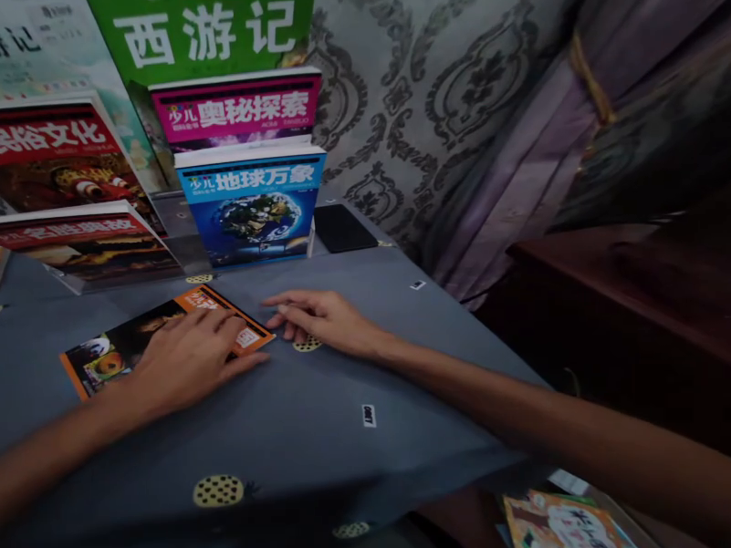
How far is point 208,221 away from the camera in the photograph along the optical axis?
304 millimetres

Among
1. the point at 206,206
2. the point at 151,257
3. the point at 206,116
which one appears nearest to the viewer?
the point at 206,116

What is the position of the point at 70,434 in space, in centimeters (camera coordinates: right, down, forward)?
(-20.7, 16.0, 14.5)

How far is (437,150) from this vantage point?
0.825 metres

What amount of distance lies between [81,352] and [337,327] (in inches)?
11.59

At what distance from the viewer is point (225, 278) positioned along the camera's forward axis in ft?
1.224

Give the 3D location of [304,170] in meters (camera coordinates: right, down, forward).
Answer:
(-0.060, -0.140, 0.299)

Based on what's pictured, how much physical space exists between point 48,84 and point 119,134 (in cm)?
6.8

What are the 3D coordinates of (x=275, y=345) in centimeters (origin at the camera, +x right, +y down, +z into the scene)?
(-9.4, 10.6, 30.8)

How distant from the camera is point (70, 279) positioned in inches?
11.21

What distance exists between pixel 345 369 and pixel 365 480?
4.44 inches

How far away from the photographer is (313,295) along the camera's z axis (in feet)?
0.992

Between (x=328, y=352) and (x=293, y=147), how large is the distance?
0.288 metres

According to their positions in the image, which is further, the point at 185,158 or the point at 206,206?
the point at 206,206

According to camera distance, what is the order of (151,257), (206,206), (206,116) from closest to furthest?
(206,116) < (206,206) < (151,257)

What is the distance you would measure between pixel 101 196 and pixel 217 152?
14.7 centimetres

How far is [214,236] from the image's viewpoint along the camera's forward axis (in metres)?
0.329

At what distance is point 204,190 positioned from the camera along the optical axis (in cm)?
26.4

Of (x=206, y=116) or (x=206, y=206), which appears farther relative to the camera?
(x=206, y=206)

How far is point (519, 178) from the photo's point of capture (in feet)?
2.947

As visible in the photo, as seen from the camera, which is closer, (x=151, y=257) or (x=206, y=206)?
(x=206, y=206)

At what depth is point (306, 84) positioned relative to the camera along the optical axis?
261 mm

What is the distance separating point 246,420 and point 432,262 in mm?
1016
